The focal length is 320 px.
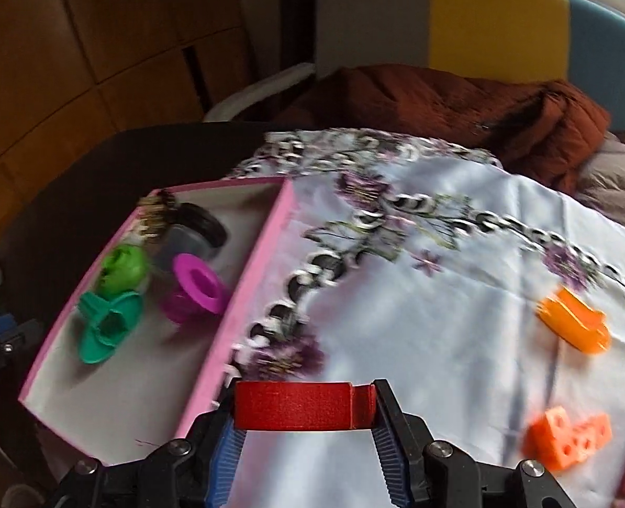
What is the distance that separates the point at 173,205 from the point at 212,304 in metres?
0.128

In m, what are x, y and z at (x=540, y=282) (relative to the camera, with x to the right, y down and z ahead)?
(0.205, 0.017, 0.236)

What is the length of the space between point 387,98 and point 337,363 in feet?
1.966

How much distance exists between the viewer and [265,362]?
220mm

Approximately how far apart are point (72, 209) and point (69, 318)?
355mm

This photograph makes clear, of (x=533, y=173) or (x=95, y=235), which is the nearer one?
(x=95, y=235)

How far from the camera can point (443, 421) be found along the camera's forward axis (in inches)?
6.75

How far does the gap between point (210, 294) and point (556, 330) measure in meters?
0.279

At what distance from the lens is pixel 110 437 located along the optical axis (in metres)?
0.180

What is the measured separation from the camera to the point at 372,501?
14.2 cm

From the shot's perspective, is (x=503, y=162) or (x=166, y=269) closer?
(x=166, y=269)

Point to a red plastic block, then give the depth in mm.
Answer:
[294,405], 90 mm

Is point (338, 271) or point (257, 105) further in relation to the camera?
point (257, 105)

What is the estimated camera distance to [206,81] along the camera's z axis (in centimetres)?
112.9

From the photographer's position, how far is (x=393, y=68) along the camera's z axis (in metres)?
0.706

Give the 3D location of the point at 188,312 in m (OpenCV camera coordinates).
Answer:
(-0.097, 0.044, 0.235)

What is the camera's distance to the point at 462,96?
601 mm

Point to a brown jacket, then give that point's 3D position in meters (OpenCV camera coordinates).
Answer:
[457,103], at (0.306, -0.333, 0.587)

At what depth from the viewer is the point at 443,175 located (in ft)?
1.156

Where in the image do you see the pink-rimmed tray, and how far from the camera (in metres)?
(230,320), 0.214 metres
